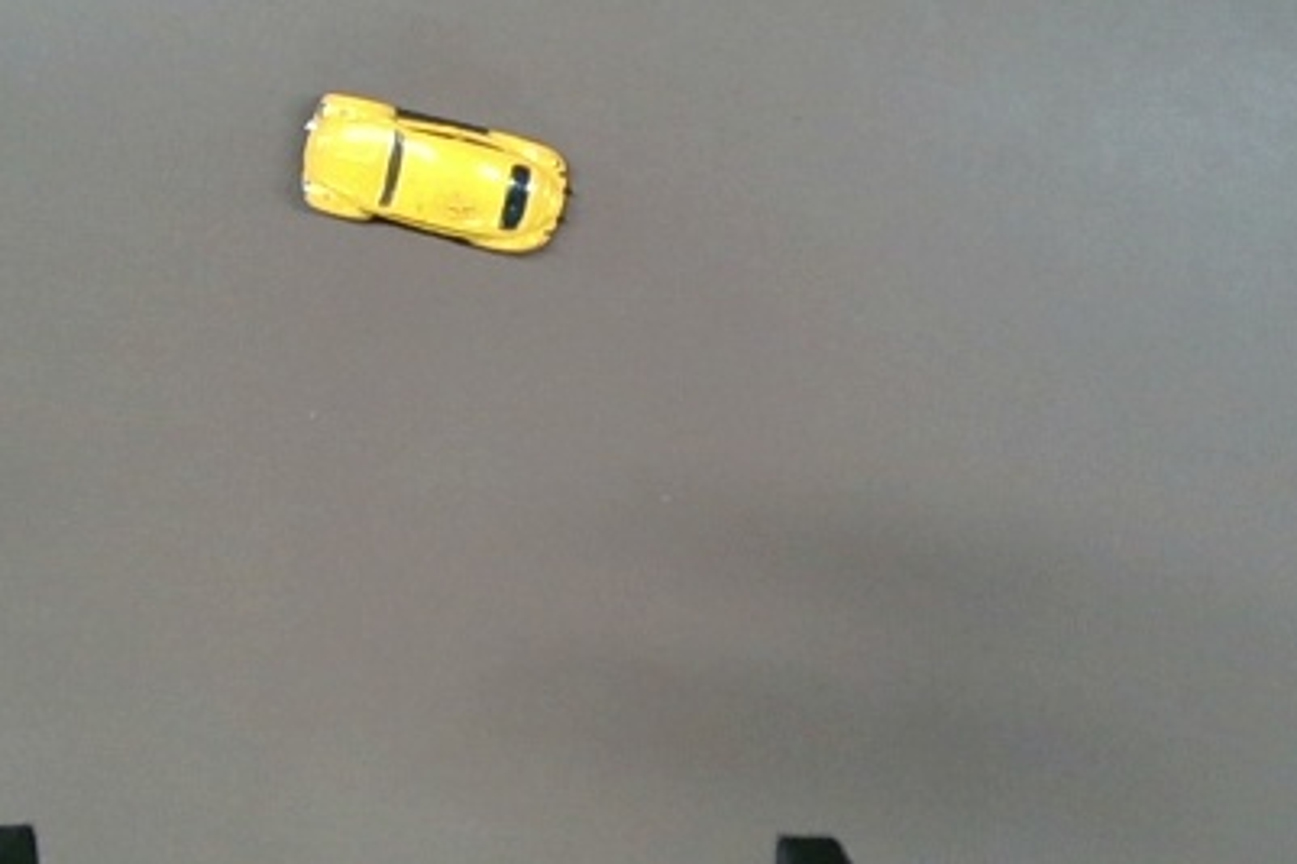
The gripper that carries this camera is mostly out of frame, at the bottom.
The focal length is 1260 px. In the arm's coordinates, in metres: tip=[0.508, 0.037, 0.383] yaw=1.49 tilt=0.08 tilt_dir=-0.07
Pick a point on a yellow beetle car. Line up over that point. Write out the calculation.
Yellow beetle car: at (480, 189)
Going straight down, the gripper lands at: (464, 370)
Error right in the image ≈ 0.009 m
Error up in the image ≈ 0.078 m
Image right, in the arm's axes = (cos(yaw), sin(yaw)) = (cos(1.49), sin(1.49)) = (0.081, 0.997)
Image up, in the arm's axes = (-sin(yaw), cos(yaw)) = (-0.997, 0.081)
Move = error right · image right + error up · image up = 0.009 · (0.081, 0.997) + 0.078 · (-0.997, 0.081) = (-0.077, 0.015) m
Goal = tip + move = (0.508, 0.037) + (-0.077, 0.015) = (0.431, 0.052) m
Length of the move = √((-0.077)² + 0.015²) = 0.078 m
Lined up already (within 0.02 m)? 0.078 ≥ 0.02, so no
